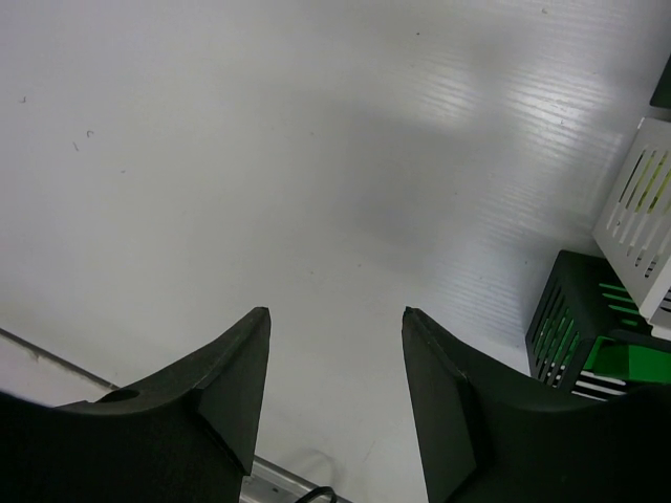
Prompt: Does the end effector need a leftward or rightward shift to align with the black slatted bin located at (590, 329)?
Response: Right

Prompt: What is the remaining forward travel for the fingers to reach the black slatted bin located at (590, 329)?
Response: Around 0.5in

